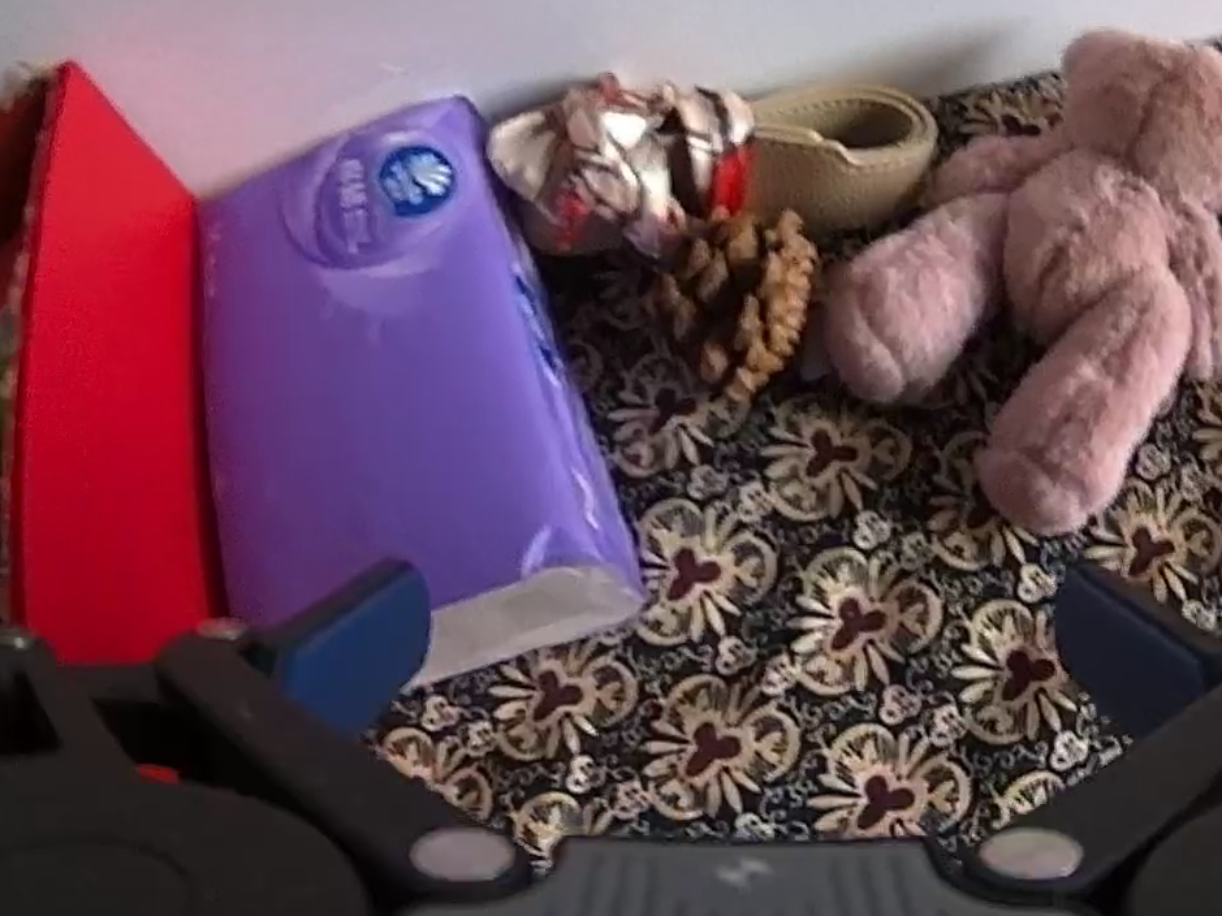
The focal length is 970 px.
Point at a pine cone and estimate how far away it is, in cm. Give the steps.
Position in the image: (733, 297)
Edge pixels: (691, 359), (800, 223)
Apparent span = sqrt((800 - 691)**2 + (359 - 223)**2) = 174 px
Actual span ~ 4.8 cm
Depth = focal length * actual span / apparent span = 970 * 4.8 / 174 = 26.8 cm
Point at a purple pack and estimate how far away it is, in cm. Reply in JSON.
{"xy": [385, 384], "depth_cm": 22.5}
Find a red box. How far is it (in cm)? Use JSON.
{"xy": [104, 491], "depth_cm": 18.2}
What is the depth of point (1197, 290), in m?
0.253
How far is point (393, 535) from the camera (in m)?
0.207
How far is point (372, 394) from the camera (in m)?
0.223
